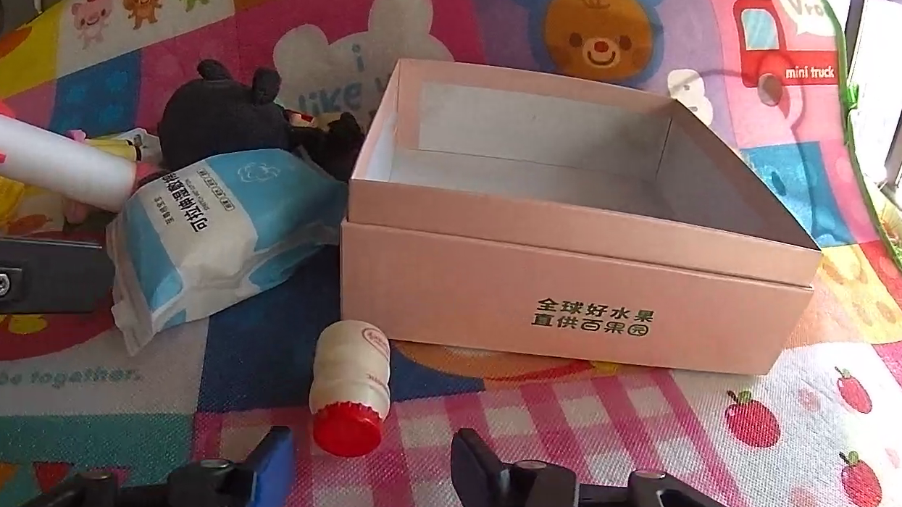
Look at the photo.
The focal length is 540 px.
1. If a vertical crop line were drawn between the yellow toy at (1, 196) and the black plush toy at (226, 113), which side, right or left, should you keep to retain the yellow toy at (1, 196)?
Left
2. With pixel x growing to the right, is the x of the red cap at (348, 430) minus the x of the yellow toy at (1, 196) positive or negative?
Positive
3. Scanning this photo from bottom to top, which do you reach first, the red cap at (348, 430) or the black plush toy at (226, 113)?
The red cap
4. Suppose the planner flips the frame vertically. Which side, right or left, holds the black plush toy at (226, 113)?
Left
